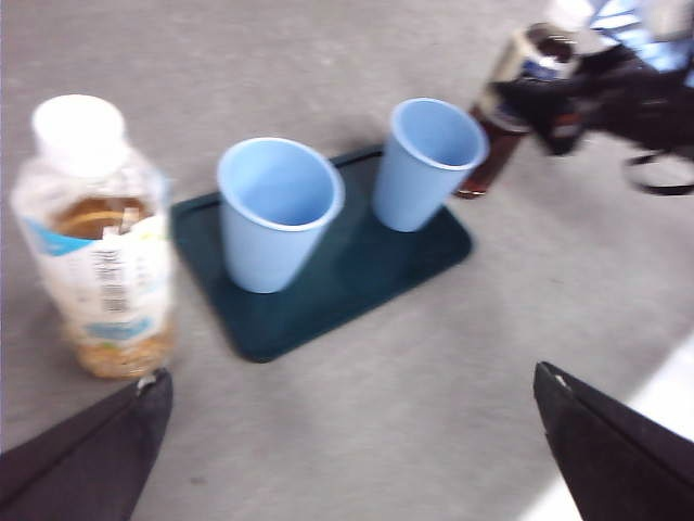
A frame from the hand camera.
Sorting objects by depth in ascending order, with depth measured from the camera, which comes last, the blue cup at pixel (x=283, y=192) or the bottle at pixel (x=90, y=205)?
the blue cup

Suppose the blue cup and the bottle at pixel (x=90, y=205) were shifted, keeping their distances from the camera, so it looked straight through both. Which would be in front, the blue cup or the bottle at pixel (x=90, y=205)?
the bottle

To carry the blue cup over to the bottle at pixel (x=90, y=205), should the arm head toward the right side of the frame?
no

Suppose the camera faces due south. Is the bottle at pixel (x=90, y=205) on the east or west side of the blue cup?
east

